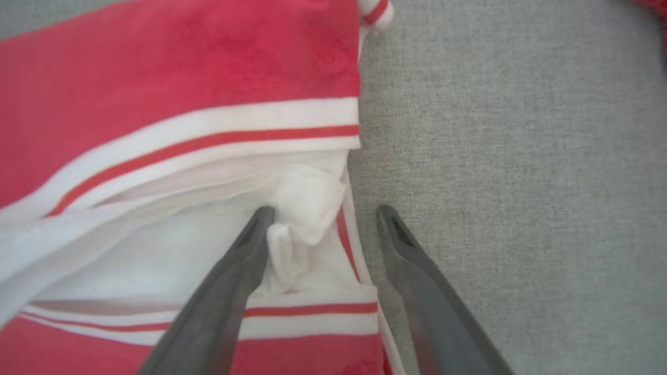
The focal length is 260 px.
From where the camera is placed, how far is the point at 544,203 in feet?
0.323

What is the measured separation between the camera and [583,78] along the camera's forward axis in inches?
3.98

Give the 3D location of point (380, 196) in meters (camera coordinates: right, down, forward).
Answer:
(0.018, 0.003, 0.101)

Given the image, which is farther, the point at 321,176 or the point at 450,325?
the point at 321,176

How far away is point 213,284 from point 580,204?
0.134m

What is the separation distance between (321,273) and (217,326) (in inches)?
1.71

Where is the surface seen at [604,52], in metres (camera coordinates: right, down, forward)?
(0.110, -0.055, 0.102)

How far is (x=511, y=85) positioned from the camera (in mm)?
102

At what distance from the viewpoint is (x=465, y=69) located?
103mm

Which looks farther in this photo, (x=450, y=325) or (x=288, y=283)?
(x=288, y=283)

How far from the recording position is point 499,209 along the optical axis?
99mm

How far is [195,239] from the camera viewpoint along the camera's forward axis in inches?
3.93

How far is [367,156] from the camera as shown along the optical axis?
101 mm

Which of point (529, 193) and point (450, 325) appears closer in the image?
point (450, 325)

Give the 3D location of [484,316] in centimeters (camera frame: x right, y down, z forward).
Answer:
(6.0, 5.1, 9.8)

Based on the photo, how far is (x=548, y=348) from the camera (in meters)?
0.097

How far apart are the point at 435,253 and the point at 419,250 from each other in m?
0.022

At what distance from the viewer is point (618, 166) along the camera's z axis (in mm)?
98

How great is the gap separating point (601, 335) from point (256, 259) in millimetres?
141

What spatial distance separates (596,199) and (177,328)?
148 mm

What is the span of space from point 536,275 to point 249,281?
0.355ft
